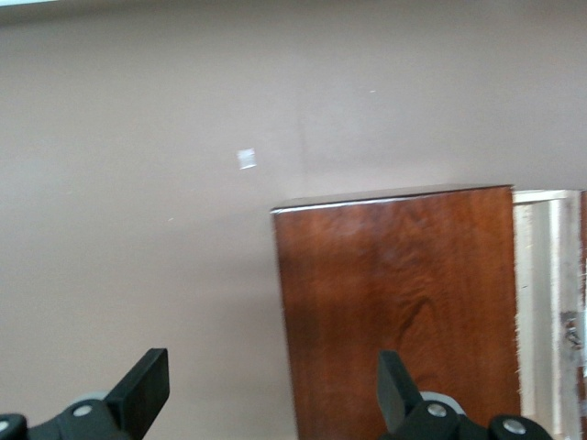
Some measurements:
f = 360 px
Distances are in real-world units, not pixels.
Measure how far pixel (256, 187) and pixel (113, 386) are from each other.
About 0.449m
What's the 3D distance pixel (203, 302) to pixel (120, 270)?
About 0.156m
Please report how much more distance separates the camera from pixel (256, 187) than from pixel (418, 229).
About 0.214m
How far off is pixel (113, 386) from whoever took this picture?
About 0.643m
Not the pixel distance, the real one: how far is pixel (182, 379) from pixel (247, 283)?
About 0.217m
